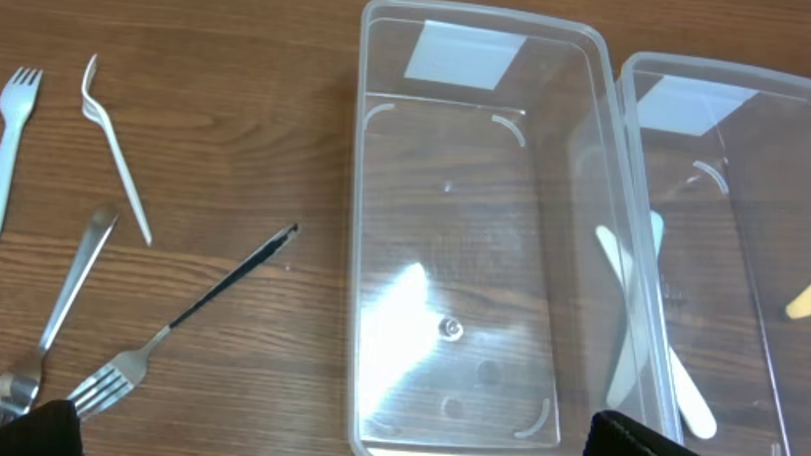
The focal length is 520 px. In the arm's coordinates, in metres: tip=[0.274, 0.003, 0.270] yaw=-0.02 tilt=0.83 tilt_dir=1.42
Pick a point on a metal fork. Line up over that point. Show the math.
Metal fork: pixel (16, 388)
Spot straight below the gripper: (275, 435)
Error right in the image ≈ -0.172 m
Error up in the image ≈ 0.027 m
Image right, in the arm's axes = (cos(yaw), sin(yaw)) = (cos(-0.02), sin(-0.02)) = (1.000, -0.020)
Image up, in the arm's axes = (-sin(yaw), cos(yaw)) = (0.020, 1.000)
Move = error right · image right + error up · image up = -0.172 · (1.000, -0.020) + 0.027 · (0.020, 1.000) = (-0.171, 0.030) m
New position = tip + move = (0.274, 0.003) + (-0.171, 0.030) = (0.103, 0.033) m
Distance to move = √((-0.171)² + 0.030²) = 0.174 m
Lined up before moving (within 0.02 m)? 0.174 ≥ 0.02, so no
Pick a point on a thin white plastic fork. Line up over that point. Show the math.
Thin white plastic fork: pixel (94, 112)
Spot straight below the gripper: (275, 435)
Error right in the image ≈ -0.156 m
Error up in the image ≈ 0.242 m
Image right, in the arm's axes = (cos(yaw), sin(yaw)) = (cos(-0.02), sin(-0.02)) = (1.000, -0.020)
Image up, in the arm's axes = (-sin(yaw), cos(yaw)) = (0.020, 1.000)
Move = error right · image right + error up · image up = -0.156 · (1.000, -0.020) + 0.242 · (0.020, 1.000) = (-0.151, 0.245) m
New position = tip + move = (0.274, 0.003) + (-0.151, 0.245) = (0.123, 0.248) m
Distance to move = √((-0.151)² + 0.245²) = 0.288 m
Lined up before moving (within 0.02 m)? 0.288 ≥ 0.02, so no
